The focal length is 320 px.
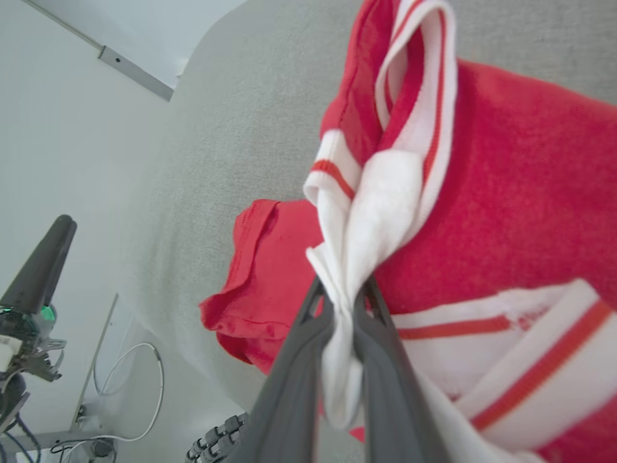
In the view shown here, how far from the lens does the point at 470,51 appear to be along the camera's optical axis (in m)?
0.189

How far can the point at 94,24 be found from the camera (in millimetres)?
868

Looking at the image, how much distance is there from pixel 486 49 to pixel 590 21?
54mm

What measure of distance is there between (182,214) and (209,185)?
0.188 ft

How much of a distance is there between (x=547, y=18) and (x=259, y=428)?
0.240m

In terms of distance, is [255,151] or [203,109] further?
[203,109]

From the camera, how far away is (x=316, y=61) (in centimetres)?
29.9

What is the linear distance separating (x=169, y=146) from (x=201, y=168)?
0.126 meters

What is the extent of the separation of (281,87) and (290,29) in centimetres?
8.8

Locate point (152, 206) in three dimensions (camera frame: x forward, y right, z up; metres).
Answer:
(0.462, -0.214, 0.035)

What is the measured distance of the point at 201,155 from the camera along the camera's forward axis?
40.0 centimetres

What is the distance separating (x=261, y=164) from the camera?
0.305 m

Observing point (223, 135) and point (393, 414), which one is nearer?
point (393, 414)

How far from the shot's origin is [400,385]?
0.060m

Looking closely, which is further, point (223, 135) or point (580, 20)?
point (223, 135)

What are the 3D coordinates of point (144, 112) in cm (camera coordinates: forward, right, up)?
(96.7, -47.3, 34.5)

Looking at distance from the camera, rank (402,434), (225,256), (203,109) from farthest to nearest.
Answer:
(203,109) > (225,256) > (402,434)

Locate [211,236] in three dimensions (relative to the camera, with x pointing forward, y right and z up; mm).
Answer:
(331, -96, -5)

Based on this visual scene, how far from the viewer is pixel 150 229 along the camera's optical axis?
17.54 inches

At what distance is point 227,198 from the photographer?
1.084 feet

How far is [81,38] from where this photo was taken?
33.58 inches

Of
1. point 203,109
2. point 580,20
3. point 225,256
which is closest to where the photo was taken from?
point 580,20

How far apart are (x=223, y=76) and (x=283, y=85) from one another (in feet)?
0.512
